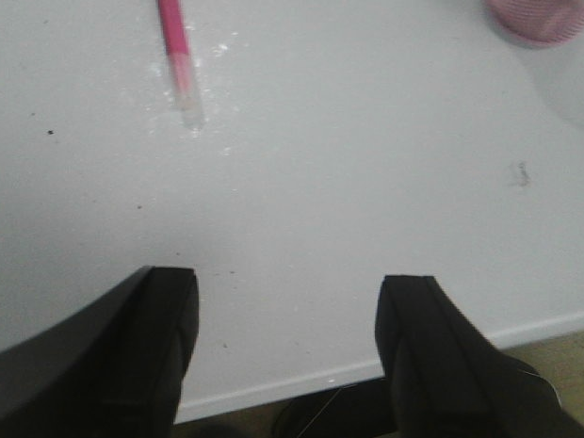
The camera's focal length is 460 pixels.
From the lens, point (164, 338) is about 9.1 cm away.
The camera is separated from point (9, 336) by 28.1 cm.
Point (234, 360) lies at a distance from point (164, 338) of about 20.2 cm.
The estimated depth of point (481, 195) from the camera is 31.0 cm.
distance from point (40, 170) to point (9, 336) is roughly 10.4 cm
